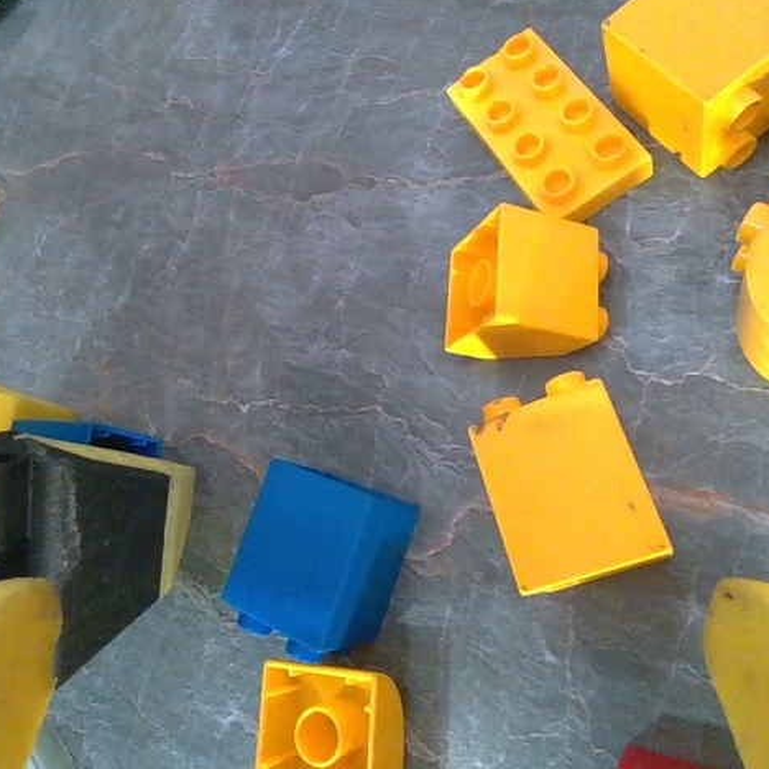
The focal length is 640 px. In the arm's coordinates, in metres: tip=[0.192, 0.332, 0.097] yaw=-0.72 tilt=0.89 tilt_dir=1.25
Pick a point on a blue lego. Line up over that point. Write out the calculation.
Blue lego: pixel (326, 543)
Where the gripper would land: (520, 604)
Offset right in the image ≈ -0.037 m
Offset up in the image ≈ 0.014 m
Image right, in the arm's axes = (cos(yaw), sin(yaw)) = (cos(-0.72), sin(-0.72)) = (0.752, -0.659)
Image up, in the arm's axes = (-sin(yaw), cos(yaw)) = (0.659, 0.752)
Move = offset right × image right + offset up × image up = -0.037 × (0.752, -0.659) + 0.014 × (0.659, 0.752) = (-0.019, 0.035) m
New position = tip + move = (0.192, 0.332) + (-0.019, 0.035) = (0.173, 0.367) m
Length of the move = √((-0.019)² + 0.035²) = 0.040 m
Lined up before the move (within 0.02 m)? 0.040 ≥ 0.02, so no
